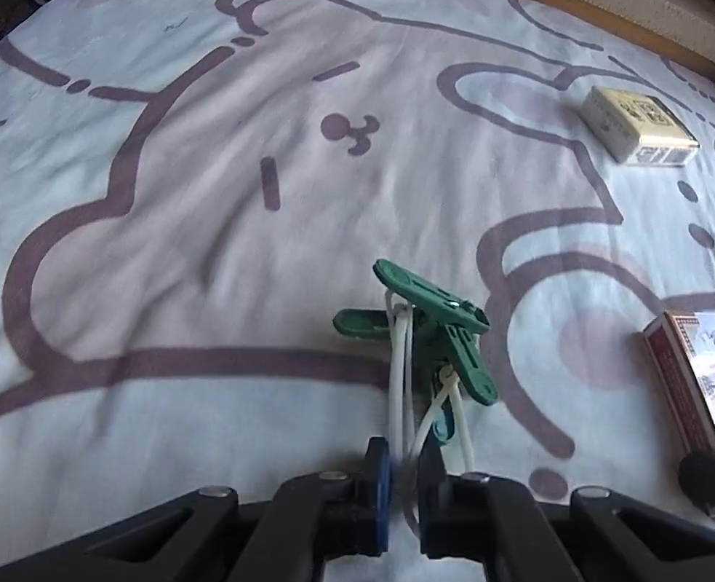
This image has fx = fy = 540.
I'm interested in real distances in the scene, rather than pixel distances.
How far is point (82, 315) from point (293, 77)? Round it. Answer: 17 centimeters
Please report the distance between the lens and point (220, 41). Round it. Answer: 30 centimeters
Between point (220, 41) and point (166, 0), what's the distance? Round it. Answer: 8 centimeters
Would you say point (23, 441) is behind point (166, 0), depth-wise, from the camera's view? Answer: No
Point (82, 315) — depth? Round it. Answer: 17 centimeters
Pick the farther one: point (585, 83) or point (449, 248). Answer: Point (585, 83)
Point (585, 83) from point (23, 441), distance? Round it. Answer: 41 centimeters
